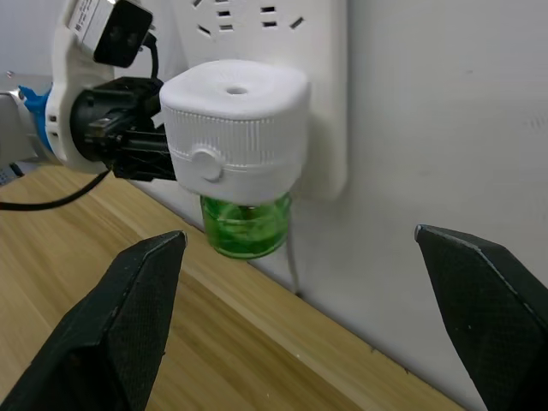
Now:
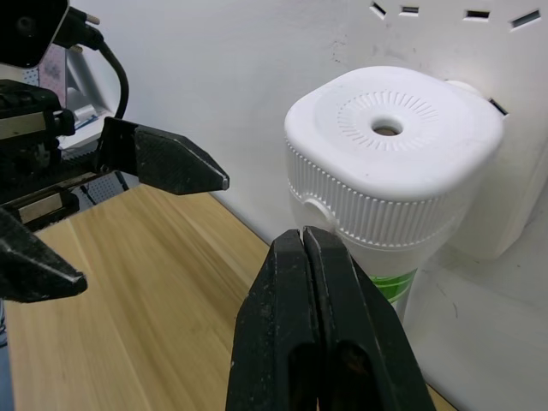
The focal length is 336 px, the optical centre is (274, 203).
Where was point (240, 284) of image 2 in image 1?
hidden
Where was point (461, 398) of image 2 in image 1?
[319, 300]
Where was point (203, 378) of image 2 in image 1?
hidden
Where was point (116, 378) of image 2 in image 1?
[34, 338]
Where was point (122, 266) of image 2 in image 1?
[29, 245]
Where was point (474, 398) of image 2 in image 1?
[325, 297]
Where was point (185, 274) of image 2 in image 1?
[94, 243]
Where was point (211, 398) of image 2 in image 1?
hidden
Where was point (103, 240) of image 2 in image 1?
[3, 223]
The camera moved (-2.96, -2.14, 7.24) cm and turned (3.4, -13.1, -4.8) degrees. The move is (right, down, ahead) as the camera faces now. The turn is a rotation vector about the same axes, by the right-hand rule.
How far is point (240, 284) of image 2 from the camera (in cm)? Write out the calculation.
In image 1: hidden, so can't triangulate
Depth ≈ 37.7 cm
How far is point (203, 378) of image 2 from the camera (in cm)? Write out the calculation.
In image 1: hidden, so can't triangulate
Depth ≈ 30.0 cm
